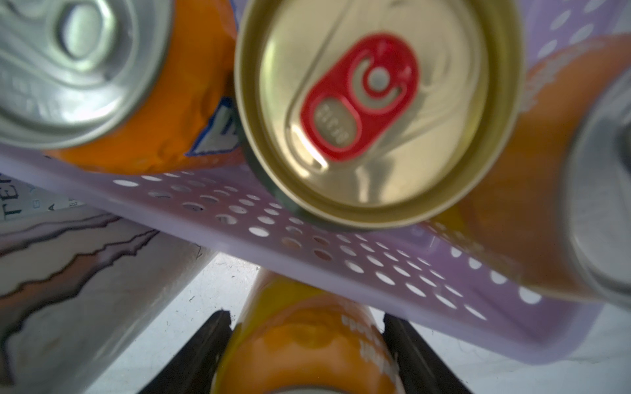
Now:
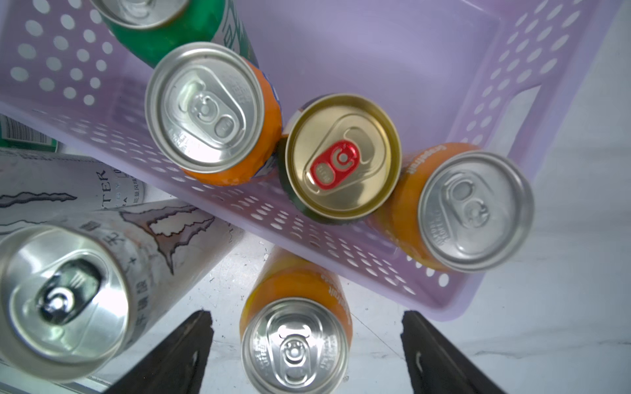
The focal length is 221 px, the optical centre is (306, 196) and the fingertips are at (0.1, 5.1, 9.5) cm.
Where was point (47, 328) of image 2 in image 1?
out of view
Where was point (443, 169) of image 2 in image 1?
[621, 93]
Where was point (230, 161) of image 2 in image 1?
[116, 112]
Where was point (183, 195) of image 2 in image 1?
[89, 196]
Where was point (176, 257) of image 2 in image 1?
[31, 335]
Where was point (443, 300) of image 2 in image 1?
[540, 330]
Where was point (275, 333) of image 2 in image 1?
out of view
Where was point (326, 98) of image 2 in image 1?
out of view
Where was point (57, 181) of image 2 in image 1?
out of view
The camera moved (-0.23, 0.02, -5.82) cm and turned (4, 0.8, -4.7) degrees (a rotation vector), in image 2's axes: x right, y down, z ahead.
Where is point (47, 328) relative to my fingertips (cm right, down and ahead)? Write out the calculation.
Match in image 1: out of view, so can't triangulate
Estimated depth ≈ 7.9 cm
Right of the camera ≈ -9.3 cm
Down from the camera ≈ 4.4 cm
Offset = (right, down, depth) - fingertips = (-9.3, 4.4, 7.9) - (0.1, 5.1, 9.5) = (-9.4, -0.7, -1.6) cm
Would closing now pinch that exact spot? no
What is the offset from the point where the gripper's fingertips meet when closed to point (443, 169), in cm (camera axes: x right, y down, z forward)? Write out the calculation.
Match in image 1: (621, 93)
Lens distortion: small
Without the rotation = (621, 93) rotated by (-4, -0.8, 4.7) degrees = (611, 138)
Shift in x = 611 - 443 = 168 px
Pixels from centre = 611 - 306 = 305 px
Depth = (focal length * move right - pixels from centre * move ahead) / shift = (221 * (-0.23) - 305 * (-5.82)) / 168 = (-50.83 - (-1775.1)) / 168 = 1724.27 / 168 = 10.3 cm
Right of the camera = (x - centre x) * depth / focal length = (443 - 306) * 10.3 / 221 = 6.4 cm
Down from the camera = (y - centre y) * depth / focal length = (169 - 196) * 10.3 / 221 = -1.3 cm
Offset = (right, down, depth) - fingertips = (6.4, -1.3, 10.3) - (0.1, 5.1, 9.5) = (6.3, -6.4, 0.8) cm
Would closing now pinch that exact spot? no
